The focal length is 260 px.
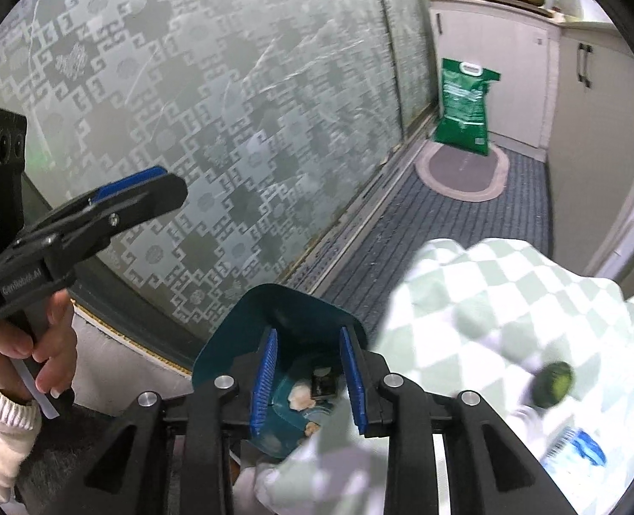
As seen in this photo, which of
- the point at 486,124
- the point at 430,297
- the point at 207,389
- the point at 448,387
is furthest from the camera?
the point at 486,124

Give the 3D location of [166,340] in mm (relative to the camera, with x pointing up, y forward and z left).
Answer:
(-137, 364, 249)

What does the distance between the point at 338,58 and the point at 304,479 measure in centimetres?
66.4

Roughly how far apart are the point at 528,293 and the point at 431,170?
922mm

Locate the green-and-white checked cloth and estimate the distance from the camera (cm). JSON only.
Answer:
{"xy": [500, 300], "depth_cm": 14.2}

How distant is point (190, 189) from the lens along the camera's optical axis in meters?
0.335

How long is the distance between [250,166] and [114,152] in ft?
0.741

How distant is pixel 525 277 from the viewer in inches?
6.13

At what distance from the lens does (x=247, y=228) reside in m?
0.451

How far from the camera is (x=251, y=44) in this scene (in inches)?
11.68

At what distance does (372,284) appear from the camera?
27.32 inches

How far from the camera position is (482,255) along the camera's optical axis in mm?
187

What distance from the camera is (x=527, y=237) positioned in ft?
2.120

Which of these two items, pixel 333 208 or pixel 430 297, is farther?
pixel 333 208

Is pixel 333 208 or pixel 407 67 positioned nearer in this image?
pixel 333 208

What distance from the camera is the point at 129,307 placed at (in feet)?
0.981

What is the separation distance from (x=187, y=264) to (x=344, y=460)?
1.174 ft

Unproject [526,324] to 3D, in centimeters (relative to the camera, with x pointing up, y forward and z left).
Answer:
(-4.2, 12.5, -13.7)
